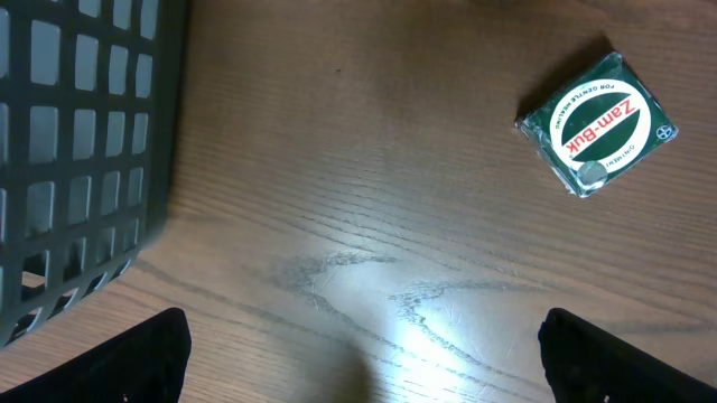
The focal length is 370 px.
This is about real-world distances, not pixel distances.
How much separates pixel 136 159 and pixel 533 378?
1.068ft

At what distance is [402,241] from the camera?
10.79 inches

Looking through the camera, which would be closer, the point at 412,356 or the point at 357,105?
the point at 357,105

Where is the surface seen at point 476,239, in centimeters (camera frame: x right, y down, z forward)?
(8.4, 2.7, 26.5)

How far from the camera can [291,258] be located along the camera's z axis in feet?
0.955

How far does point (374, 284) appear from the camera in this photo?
11.17 inches

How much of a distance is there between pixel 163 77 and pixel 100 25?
2.57 inches

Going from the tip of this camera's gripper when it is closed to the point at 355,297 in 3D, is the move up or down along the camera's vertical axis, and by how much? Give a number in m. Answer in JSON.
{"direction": "down", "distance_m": 0.042}

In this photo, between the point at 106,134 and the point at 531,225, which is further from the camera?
the point at 531,225

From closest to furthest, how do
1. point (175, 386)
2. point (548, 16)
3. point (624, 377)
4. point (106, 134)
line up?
1. point (624, 377)
2. point (175, 386)
3. point (106, 134)
4. point (548, 16)

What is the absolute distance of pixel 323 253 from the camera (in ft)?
0.939

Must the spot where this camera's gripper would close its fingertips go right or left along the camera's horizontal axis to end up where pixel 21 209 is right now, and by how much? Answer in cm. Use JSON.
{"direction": "left", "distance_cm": 15.2}

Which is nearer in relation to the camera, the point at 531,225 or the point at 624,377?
the point at 624,377

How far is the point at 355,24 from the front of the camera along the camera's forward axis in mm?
254

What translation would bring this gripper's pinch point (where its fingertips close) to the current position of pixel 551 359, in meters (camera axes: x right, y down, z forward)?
(0.049, 0.006, -0.005)

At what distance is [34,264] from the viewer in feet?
0.581

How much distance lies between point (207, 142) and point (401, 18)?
0.173 m

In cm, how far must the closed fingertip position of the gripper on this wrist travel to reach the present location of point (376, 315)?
20.1

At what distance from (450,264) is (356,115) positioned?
13.0cm

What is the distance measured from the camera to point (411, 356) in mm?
289

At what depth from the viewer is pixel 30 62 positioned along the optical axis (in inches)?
5.99

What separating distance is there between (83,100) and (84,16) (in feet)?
0.130

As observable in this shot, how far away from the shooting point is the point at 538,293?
0.867ft

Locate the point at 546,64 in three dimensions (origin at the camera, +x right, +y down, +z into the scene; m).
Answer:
(0.122, -0.091, 0.238)

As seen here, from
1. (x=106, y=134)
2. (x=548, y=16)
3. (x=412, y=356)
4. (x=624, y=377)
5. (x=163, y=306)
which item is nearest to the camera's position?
(x=624, y=377)

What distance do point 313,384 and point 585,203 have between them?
0.839ft

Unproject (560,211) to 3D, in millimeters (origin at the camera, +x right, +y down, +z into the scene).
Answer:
(139, 6, 252)
